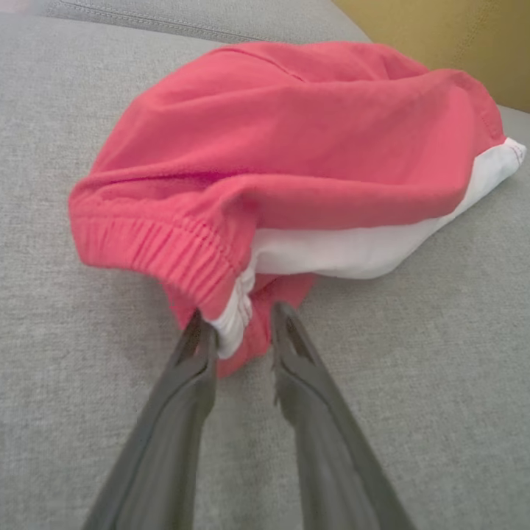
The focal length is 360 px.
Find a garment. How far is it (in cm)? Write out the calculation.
Pixel: (302, 148)
Opposite edges: (202, 55), (354, 278)
Size in pixels = sqrt((354 - 202)^2 + (278 - 55)^2) = 270 px
Real size: about 10.2 cm
Depth = focal length * real size / size in pixels = 360 * 10.2 / 270 = 13.6 cm
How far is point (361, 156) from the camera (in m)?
0.151
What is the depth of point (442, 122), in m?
0.193
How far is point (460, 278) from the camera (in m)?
0.184
